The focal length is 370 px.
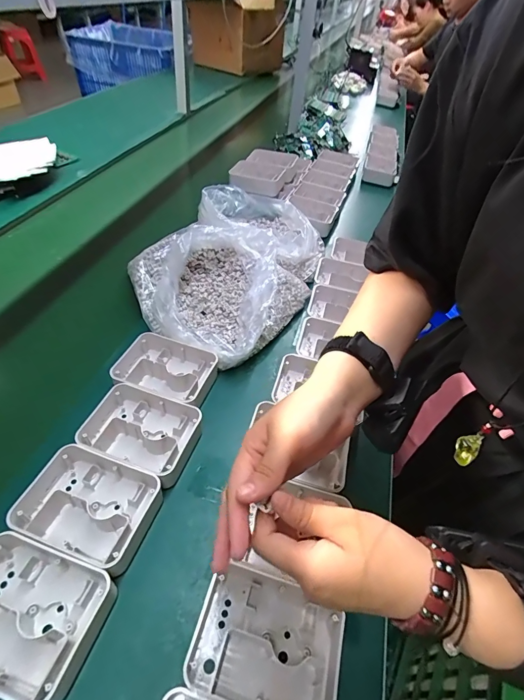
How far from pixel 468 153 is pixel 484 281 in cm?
8.4

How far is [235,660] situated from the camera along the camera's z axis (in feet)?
1.11

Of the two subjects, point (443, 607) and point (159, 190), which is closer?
point (443, 607)

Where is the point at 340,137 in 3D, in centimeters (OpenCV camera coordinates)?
(26.7, -72.3, 124.6)

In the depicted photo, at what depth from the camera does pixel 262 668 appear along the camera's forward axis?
0.34 m

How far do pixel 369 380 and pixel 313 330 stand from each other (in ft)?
1.11

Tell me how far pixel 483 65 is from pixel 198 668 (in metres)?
0.51

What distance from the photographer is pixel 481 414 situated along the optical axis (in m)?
0.36

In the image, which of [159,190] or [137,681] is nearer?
[137,681]

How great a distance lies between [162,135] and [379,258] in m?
1.17

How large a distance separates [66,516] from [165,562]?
123mm

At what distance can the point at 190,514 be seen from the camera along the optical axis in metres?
0.43

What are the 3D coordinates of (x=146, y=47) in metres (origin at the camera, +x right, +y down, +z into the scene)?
(-0.606, -1.580, 1.909)

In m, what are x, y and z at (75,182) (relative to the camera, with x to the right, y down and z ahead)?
(-0.478, -0.429, 0.939)

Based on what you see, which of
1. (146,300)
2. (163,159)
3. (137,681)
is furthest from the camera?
(163,159)

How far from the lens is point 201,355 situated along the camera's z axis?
1.797ft

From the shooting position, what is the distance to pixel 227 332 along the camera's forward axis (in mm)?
589

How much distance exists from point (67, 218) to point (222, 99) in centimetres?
100.2

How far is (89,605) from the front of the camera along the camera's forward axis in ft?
1.14

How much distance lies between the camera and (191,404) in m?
0.48

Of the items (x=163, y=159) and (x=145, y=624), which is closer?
(x=145, y=624)

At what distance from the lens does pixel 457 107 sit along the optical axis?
238 mm

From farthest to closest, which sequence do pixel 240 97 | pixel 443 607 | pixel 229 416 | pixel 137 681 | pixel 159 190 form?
pixel 240 97 → pixel 159 190 → pixel 229 416 → pixel 137 681 → pixel 443 607
